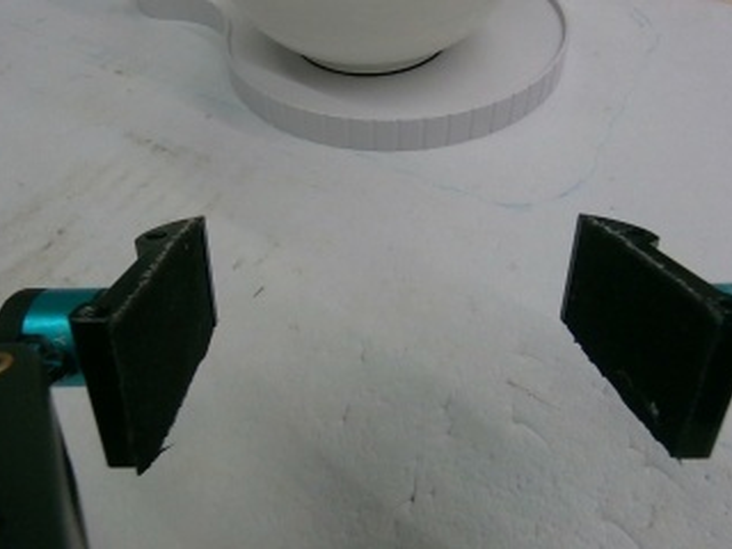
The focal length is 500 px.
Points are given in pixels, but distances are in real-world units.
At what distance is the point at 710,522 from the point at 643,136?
0.150m

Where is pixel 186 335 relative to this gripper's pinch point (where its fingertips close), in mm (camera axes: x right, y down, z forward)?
(-40, 3, -16)

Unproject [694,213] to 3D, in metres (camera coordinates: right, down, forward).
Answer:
(0.119, -0.022, 0.183)

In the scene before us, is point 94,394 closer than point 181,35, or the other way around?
point 94,394

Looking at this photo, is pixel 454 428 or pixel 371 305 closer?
pixel 454 428

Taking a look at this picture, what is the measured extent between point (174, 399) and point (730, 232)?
0.189 metres

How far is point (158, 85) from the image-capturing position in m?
0.239

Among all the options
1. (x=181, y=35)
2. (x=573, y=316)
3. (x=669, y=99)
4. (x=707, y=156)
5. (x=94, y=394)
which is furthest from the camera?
(x=181, y=35)

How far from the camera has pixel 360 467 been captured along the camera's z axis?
0.425 feet

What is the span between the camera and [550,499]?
12.5 centimetres

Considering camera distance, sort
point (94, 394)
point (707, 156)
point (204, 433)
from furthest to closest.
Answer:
1. point (707, 156)
2. point (204, 433)
3. point (94, 394)

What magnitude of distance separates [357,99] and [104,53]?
156 mm

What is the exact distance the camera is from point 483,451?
0.132 meters

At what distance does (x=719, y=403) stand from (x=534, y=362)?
0.071 metres

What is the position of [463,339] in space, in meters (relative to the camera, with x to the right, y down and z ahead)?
(0.030, 0.020, 0.153)

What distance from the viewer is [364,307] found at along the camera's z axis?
0.160m

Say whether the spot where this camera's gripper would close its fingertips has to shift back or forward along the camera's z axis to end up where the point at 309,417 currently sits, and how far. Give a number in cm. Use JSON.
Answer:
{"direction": "forward", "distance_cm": 2.5}

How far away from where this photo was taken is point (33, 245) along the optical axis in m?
0.177

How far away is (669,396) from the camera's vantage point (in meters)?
0.083

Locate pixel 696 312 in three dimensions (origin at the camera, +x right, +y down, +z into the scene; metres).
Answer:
(0.050, 0.006, 0.076)

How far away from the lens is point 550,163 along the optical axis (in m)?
0.200

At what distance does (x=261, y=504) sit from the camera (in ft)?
0.405

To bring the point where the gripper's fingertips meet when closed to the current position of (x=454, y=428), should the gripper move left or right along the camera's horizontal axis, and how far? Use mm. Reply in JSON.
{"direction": "right", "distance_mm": 19}

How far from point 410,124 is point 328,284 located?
7.9cm

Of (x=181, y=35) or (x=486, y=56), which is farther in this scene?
(x=181, y=35)

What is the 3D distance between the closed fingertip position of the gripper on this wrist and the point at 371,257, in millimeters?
61

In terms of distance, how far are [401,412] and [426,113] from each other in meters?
0.122
